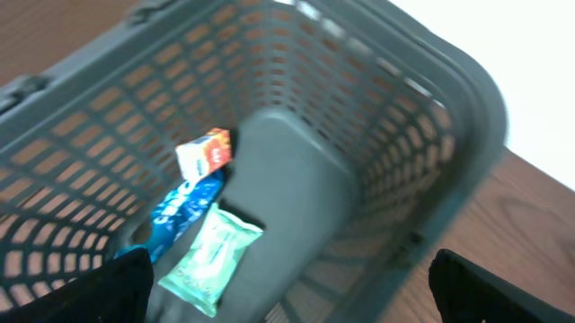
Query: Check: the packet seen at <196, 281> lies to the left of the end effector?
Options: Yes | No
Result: Yes
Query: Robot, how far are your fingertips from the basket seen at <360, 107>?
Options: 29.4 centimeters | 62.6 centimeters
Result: 29.4 centimeters
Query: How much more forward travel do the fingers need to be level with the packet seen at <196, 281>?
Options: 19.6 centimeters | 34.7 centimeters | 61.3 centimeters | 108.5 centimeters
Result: 19.6 centimeters
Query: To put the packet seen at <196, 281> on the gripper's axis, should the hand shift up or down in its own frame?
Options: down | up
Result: down
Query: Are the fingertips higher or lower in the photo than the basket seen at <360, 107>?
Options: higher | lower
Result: lower
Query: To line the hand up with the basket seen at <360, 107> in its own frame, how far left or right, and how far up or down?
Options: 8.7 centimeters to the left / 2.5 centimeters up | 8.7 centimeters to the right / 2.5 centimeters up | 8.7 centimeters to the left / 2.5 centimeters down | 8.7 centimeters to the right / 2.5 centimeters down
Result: 8.7 centimeters to the right / 2.5 centimeters down
